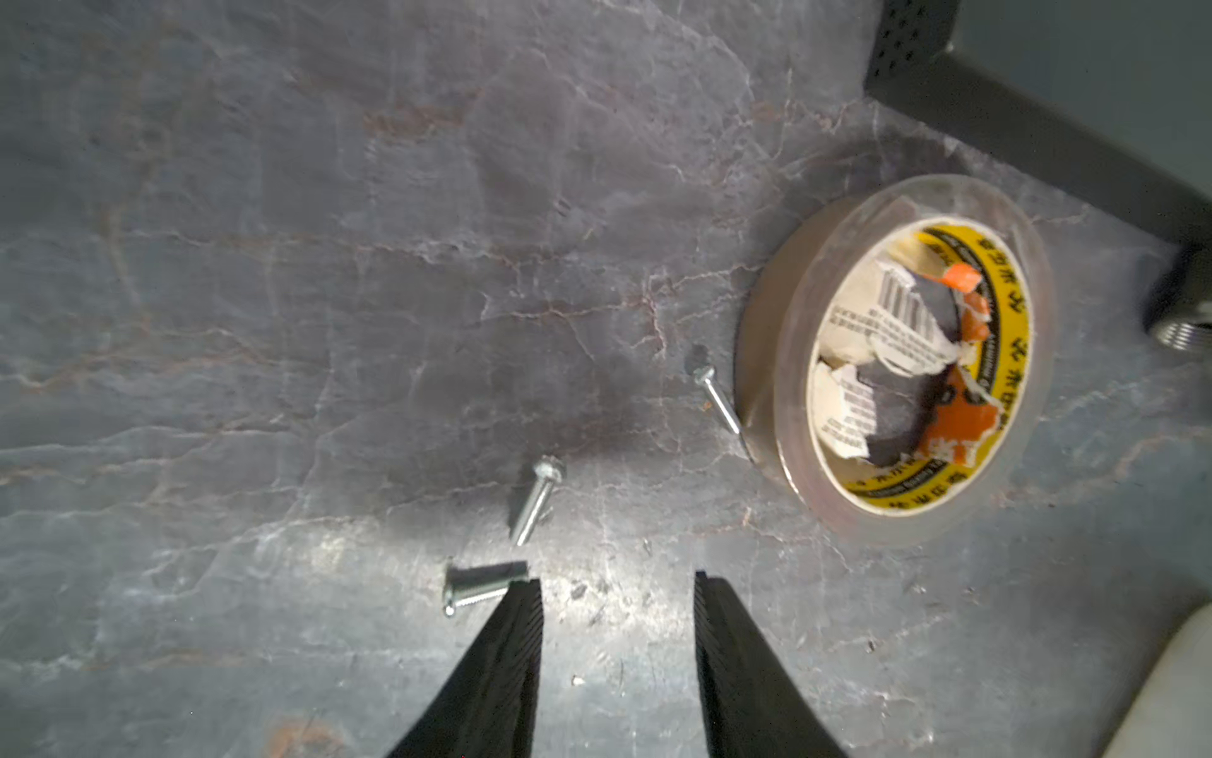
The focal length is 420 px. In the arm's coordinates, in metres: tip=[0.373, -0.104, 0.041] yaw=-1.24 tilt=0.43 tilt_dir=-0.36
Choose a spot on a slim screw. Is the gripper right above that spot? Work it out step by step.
Slim screw: at (549, 469)
Spot straight below the gripper: (584, 541)
Offset right in the picture ≈ -0.010 m
Offset up in the picture ≈ 0.023 m
Picture right, in the arm's axes = (cos(yaw), sin(yaw)) = (cos(-1.24), sin(-1.24)) = (0.325, -0.946)
Picture up, in the arm's axes = (-sin(yaw), cos(yaw)) = (0.946, 0.325)
Move = offset right × picture right + offset up × picture up = -0.010 × (0.325, -0.946) + 0.023 × (0.946, 0.325) = (0.019, 0.017) m
Target = tip + move = (0.373, -0.104) + (0.019, 0.017) = (0.392, -0.087) m
Length of the move = √(0.019² + 0.017²) = 0.025 m
Lined up (within 0.02 m)? 0.025 ≥ 0.02, so no
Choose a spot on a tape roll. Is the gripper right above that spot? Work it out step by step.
Tape roll: at (898, 503)
Spot straight below the gripper: (584, 541)
Offset right in the picture ≈ 0.093 m
Offset up in the picture ≈ 0.006 m
Picture right, in the arm's axes = (cos(yaw), sin(yaw)) = (cos(-1.24), sin(-1.24)) = (0.325, -0.946)
Picture up, in the arm's axes = (-sin(yaw), cos(yaw)) = (0.946, 0.325)
Move = offset right × picture right + offset up × picture up = 0.093 × (0.325, -0.946) + 0.006 × (0.946, 0.325) = (0.036, -0.086) m
Target = tip + move = (0.373, -0.104) + (0.036, -0.086) = (0.409, -0.190) m
Length of the move = √(0.036² + (-0.086)²) = 0.093 m
Lined up (within 0.02 m)? 0.093 ≥ 0.02, so no
